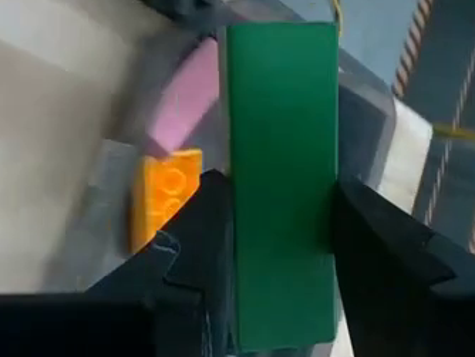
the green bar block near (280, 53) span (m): 0.070
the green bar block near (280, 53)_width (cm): 2.1
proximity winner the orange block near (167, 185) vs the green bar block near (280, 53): green bar block
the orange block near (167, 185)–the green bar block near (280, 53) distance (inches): 6.5
